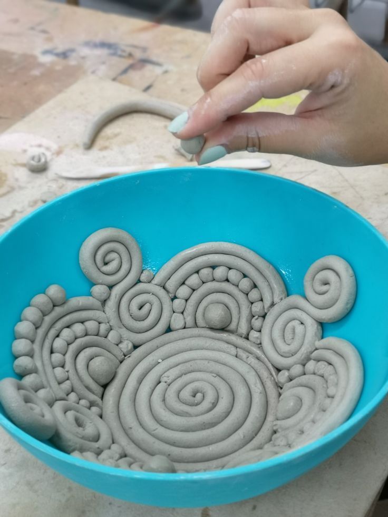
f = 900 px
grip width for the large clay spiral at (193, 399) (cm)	10
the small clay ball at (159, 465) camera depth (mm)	458
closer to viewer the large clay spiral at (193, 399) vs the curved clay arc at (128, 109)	large clay spiral
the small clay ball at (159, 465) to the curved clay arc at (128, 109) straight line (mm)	363
